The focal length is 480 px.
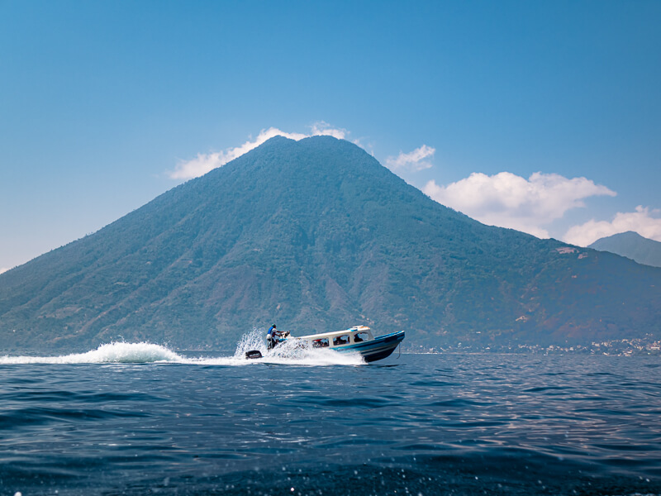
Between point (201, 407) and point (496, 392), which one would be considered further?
point (496, 392)

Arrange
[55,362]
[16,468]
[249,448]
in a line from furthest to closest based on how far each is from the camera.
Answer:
[55,362] > [249,448] > [16,468]

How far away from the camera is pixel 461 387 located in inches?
877

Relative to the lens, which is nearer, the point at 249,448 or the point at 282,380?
the point at 249,448

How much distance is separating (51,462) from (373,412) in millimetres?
8752

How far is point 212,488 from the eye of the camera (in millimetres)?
7129

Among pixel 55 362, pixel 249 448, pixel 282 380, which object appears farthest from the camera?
pixel 55 362

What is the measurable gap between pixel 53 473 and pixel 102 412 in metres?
5.93

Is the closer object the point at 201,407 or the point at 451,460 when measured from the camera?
the point at 451,460

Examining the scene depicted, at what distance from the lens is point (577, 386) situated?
23.8 m

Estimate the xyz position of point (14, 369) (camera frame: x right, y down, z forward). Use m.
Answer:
(-18.16, 6.95, 27.48)

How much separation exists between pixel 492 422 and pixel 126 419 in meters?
9.51

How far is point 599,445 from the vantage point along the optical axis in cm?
1024

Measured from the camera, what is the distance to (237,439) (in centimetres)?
1018

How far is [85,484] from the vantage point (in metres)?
7.19

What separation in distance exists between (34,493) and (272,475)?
11.2 ft

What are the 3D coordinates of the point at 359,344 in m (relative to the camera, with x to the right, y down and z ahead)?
(2.39, 8.07, 40.12)

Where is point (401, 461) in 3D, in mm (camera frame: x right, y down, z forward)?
(1296, 3872, 8672)

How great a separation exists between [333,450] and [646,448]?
21.6 feet

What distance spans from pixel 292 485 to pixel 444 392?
13909 millimetres

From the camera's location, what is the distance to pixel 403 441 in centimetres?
1030

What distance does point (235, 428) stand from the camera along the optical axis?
1133 centimetres

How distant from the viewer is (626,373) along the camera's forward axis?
3709 cm
